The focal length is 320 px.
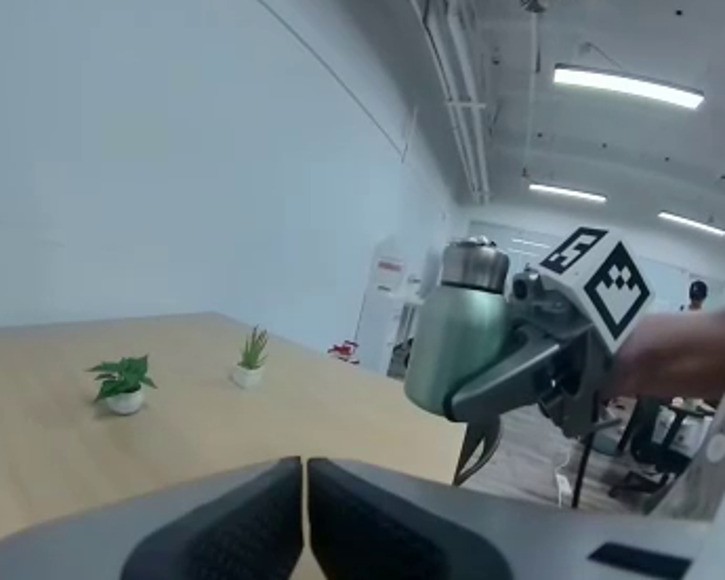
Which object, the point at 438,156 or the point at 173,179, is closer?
the point at 173,179

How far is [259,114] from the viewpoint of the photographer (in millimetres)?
1298

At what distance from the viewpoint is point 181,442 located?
1.331 feet

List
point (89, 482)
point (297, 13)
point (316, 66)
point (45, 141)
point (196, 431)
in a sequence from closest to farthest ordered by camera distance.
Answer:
1. point (89, 482)
2. point (196, 431)
3. point (45, 141)
4. point (297, 13)
5. point (316, 66)

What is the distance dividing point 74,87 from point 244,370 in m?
0.95

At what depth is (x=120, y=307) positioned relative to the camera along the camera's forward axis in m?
0.88

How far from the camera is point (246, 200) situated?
4.435 feet

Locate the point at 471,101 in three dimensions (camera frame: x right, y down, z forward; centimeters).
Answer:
(110.7, -180.8, 284.0)

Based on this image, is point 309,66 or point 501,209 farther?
point 501,209

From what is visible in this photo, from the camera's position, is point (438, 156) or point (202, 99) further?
point (438, 156)

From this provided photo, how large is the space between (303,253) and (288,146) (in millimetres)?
632

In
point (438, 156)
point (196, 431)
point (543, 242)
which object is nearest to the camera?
point (196, 431)

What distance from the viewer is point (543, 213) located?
575.3cm

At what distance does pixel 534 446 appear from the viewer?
7.915 ft

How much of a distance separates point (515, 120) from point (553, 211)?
6.207 ft

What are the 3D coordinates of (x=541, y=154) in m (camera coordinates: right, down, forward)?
(3.327, -2.450, 5.394)

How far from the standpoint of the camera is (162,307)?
1.04 metres

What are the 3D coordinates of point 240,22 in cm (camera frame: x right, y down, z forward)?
(-46.6, -115.5, 105.2)

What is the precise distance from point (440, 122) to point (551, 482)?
4.35 metres

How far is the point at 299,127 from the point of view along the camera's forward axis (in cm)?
157.6

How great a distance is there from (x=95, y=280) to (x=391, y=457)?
3.212 ft

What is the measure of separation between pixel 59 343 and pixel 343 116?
201.1 centimetres

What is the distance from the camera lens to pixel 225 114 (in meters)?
1.13
